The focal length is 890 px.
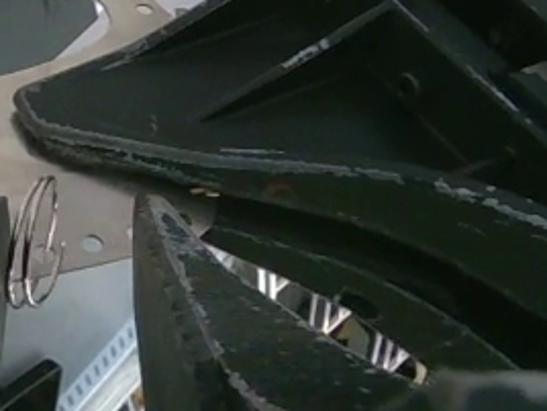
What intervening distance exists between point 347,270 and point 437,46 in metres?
0.048

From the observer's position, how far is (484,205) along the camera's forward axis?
0.168 meters

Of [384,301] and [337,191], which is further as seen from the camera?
[384,301]

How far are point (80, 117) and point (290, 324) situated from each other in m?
0.091

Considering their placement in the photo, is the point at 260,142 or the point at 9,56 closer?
the point at 260,142

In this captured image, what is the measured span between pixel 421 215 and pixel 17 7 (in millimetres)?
329

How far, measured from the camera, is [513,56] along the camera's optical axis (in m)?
0.184

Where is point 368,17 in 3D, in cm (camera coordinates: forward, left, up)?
(18.4, -1.9, 3.8)

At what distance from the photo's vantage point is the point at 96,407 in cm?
80.5

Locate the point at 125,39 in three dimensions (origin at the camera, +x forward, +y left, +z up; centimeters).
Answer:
(18.8, 3.2, 3.6)

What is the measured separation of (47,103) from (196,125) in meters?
0.030

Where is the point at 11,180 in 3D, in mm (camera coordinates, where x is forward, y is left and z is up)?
(171, 52, 4)

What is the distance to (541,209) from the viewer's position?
0.167 metres

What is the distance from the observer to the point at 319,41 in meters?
0.183

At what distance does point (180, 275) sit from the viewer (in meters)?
0.103

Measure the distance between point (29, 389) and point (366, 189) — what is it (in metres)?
0.524

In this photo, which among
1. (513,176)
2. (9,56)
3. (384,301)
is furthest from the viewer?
(9,56)

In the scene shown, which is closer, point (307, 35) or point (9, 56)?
point (307, 35)

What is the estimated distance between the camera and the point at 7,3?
432mm

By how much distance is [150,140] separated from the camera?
0.560 feet

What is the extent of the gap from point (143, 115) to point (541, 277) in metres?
0.077

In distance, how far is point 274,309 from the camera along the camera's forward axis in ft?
0.318

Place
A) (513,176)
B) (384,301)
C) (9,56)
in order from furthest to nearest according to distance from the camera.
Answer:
(9,56), (384,301), (513,176)
